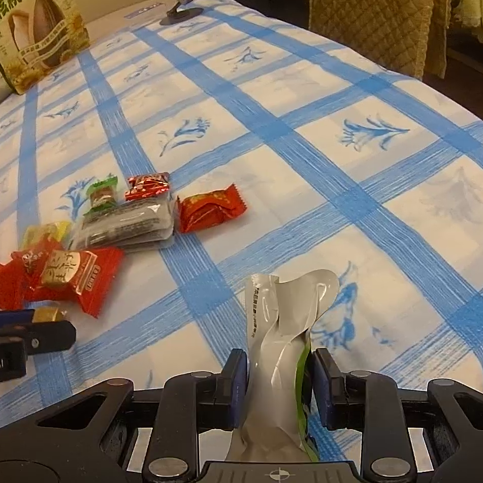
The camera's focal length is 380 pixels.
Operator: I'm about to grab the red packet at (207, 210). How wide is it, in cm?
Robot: approx. 2.3 cm
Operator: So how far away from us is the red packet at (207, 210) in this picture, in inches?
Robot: approx. 10.0 in
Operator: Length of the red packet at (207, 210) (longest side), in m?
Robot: approx. 0.046 m
